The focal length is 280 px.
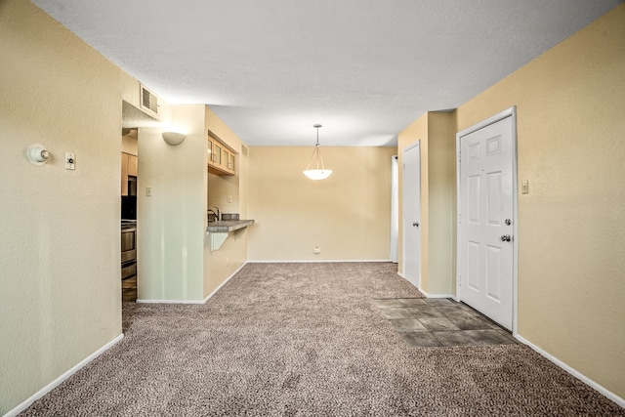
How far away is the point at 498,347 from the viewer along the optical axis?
2.28 m

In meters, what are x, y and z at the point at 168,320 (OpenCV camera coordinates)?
(-1.42, 1.11, 2.80)

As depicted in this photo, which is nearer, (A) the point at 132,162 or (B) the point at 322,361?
(B) the point at 322,361

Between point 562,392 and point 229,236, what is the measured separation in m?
3.94

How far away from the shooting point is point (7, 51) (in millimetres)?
1524

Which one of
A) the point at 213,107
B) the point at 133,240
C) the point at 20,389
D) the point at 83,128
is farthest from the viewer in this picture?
the point at 133,240

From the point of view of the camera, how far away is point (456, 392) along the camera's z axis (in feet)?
5.65

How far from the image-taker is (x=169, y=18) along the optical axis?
175 centimetres

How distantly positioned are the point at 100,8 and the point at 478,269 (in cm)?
379

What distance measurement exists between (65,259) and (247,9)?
198cm

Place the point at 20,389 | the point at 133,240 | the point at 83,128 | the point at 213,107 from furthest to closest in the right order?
the point at 133,240
the point at 213,107
the point at 83,128
the point at 20,389

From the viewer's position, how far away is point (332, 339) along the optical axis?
2.41 metres

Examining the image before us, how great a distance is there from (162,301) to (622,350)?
391 centimetres

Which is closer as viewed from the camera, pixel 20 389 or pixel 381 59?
pixel 20 389

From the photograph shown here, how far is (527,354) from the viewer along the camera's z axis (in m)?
2.17

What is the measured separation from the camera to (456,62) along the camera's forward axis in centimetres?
231

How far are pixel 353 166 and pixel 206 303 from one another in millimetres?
3722

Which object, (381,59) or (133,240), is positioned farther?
(133,240)

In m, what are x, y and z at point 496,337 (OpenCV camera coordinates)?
(1.59, 1.12, 2.46)

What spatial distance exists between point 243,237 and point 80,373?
349 centimetres

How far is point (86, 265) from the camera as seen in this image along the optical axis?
2053 millimetres

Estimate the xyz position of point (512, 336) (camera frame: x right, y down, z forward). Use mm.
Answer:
(1734, 1111, 2463)

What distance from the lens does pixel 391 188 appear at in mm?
5723
